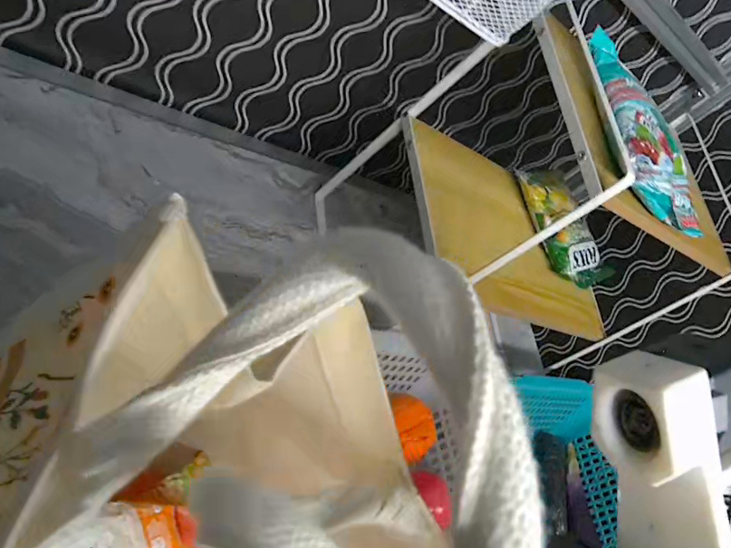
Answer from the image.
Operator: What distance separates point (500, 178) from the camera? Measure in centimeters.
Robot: approx. 72 cm
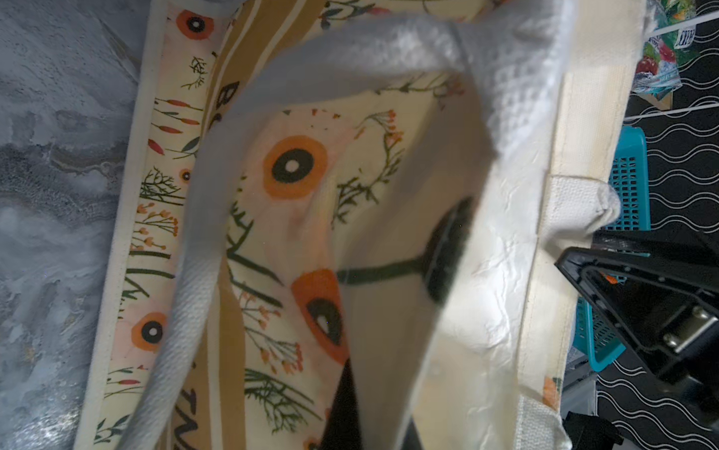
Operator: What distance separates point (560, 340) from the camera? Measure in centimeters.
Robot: approx. 24 cm
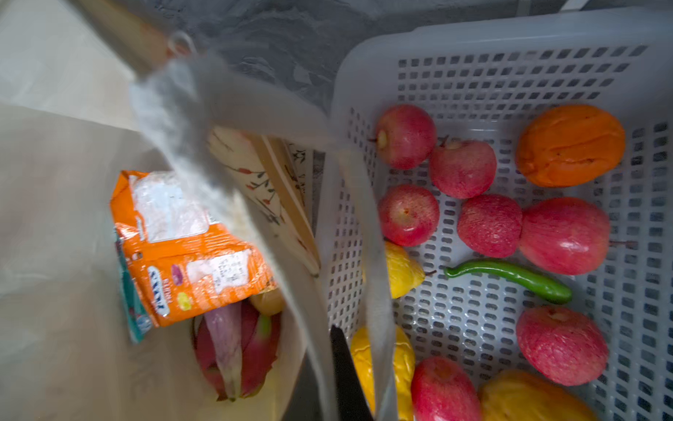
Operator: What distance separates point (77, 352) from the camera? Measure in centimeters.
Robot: approx. 19 cm
